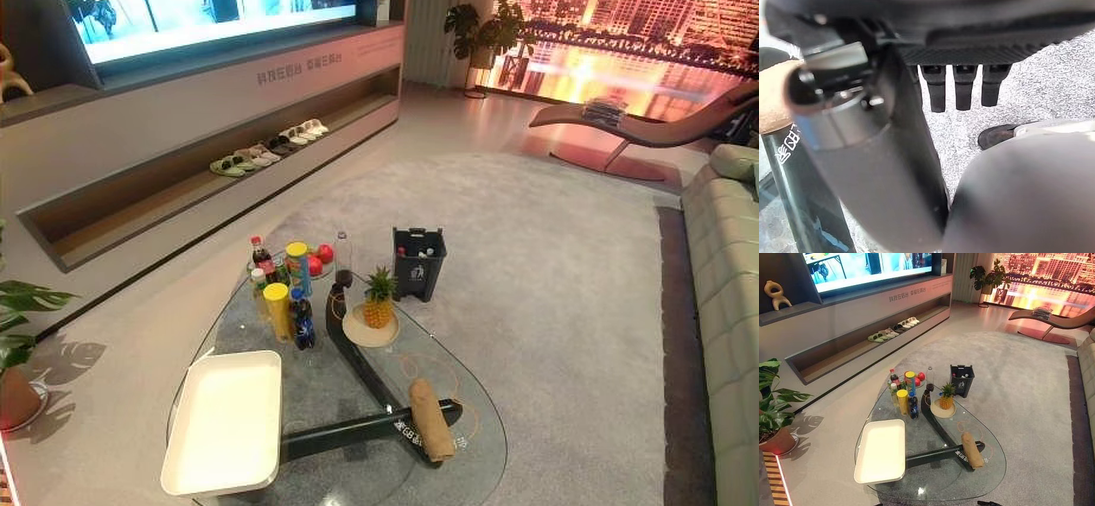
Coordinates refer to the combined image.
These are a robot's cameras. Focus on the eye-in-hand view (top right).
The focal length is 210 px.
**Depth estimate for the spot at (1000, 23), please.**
2.1 inches

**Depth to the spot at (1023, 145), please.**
3.6 inches

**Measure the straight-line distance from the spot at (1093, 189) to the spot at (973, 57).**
2.5 inches

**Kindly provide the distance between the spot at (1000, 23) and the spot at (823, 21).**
1.7 inches

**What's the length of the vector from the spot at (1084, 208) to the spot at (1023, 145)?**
1.3 inches

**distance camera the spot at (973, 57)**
2.9 inches

